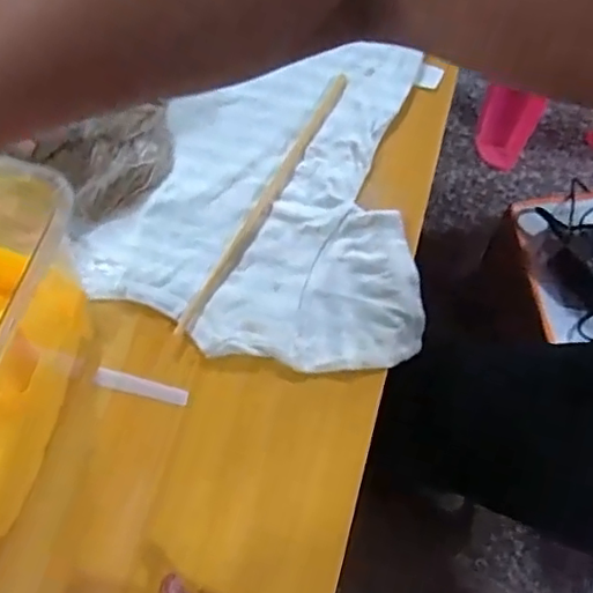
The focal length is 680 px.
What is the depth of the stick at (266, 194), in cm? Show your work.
Endpoints: (346, 77), (179, 336)
True size ~ 20.6 cm
Apparent size = sqrt((346 - 179)**2 + (336 - 77)**2) = 308 px
Distance from the camera = focal length * true size / apparent size = 680 * 20.6 / 308 = 45.5 cm
